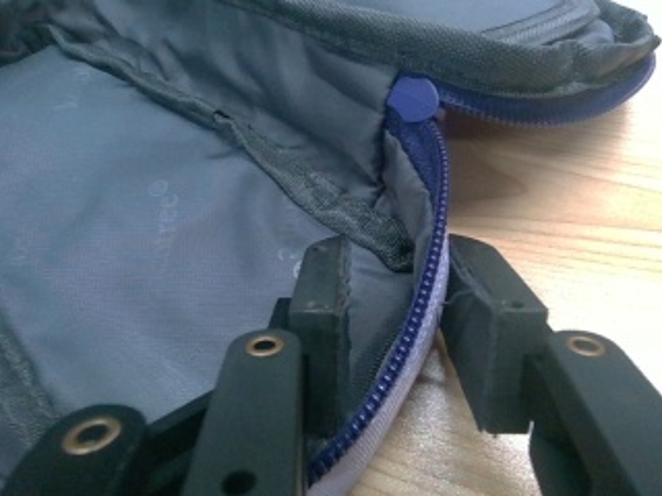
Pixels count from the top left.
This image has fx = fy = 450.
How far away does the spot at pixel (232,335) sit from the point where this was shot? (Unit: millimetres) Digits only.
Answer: 105
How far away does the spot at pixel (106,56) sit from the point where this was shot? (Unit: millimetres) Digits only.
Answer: 182
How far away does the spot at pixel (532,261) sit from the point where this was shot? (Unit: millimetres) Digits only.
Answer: 121
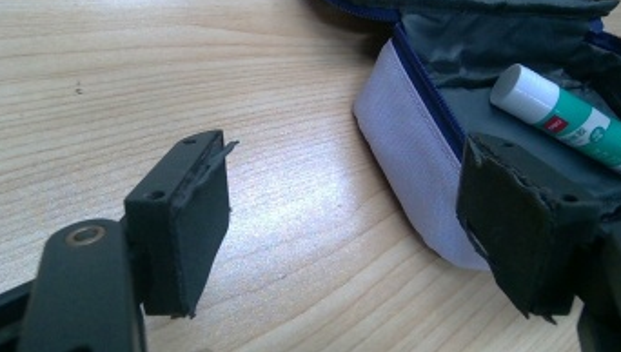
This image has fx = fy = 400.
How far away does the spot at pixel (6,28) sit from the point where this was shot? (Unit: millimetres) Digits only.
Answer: 150
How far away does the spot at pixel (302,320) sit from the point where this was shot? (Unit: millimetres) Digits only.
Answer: 138
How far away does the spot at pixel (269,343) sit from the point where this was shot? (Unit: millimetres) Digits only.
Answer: 131
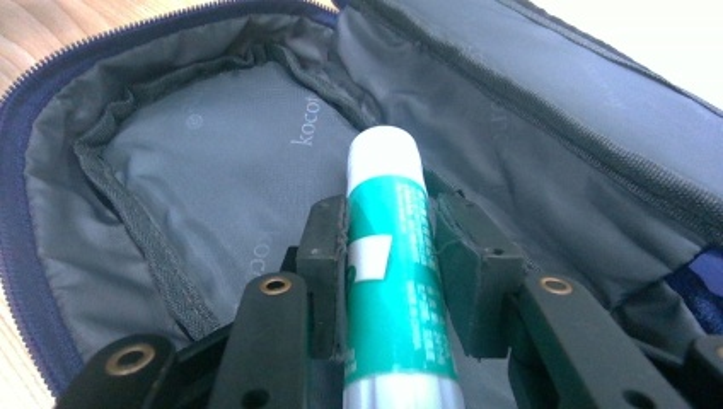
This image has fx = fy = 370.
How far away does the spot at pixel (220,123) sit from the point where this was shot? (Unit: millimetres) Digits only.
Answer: 152
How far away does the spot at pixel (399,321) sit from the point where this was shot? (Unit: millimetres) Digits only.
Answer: 72
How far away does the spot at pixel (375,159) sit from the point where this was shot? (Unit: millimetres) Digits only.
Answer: 101
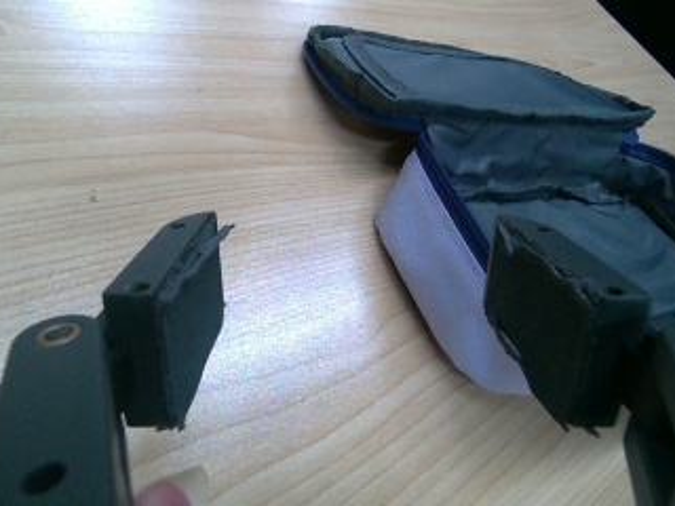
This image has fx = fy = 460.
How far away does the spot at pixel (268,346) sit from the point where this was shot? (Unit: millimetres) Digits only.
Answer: 160
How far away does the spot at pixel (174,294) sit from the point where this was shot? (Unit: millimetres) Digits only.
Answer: 77
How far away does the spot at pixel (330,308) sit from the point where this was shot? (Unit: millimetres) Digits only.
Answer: 178
